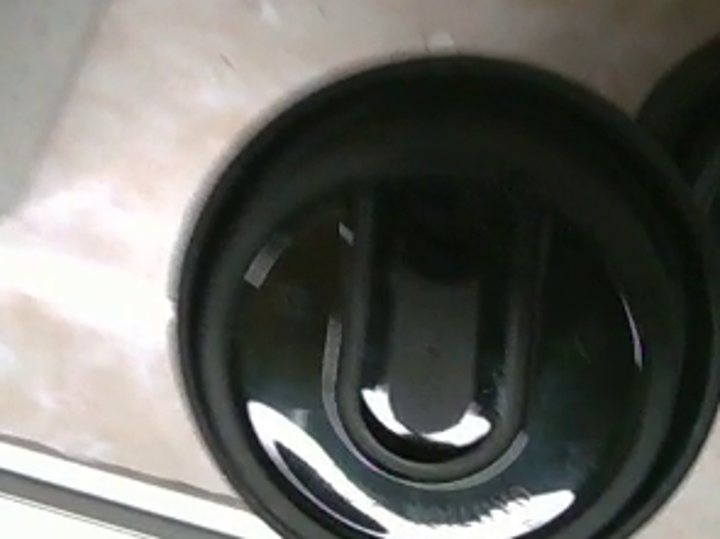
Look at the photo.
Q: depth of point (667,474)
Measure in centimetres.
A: 14.4 cm
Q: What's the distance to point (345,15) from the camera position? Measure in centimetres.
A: 24.9 cm
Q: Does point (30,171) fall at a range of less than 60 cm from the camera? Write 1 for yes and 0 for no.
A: 1
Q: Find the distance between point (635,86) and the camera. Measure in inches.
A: 9.4 in
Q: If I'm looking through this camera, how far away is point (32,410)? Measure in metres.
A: 0.293 m
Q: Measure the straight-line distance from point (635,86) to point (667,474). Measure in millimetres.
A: 125 mm
